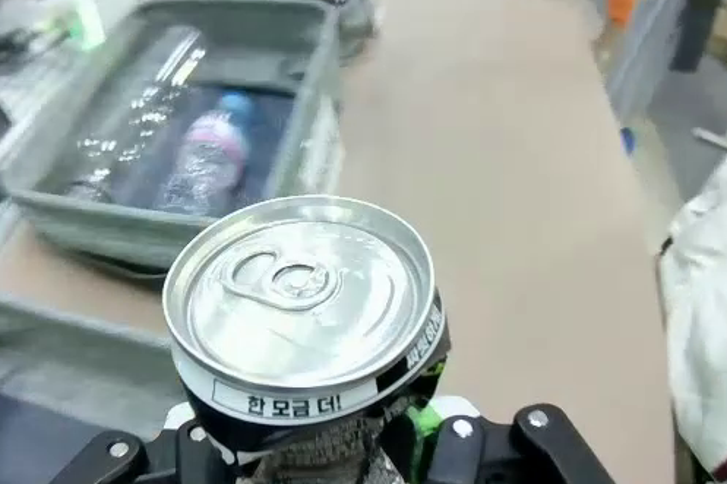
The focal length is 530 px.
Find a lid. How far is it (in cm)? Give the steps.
Location: (303, 293)
Edges: (164, 292), (433, 292)
Size in the image = 433 - 164 = 269 px
Physical size ~ 5.1 cm
Distance = focal length * physical size / size in the image = 530 * 5.1 / 269 = 10.0 cm
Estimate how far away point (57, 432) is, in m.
0.323
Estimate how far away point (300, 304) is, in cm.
9.8
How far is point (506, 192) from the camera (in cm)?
49.8
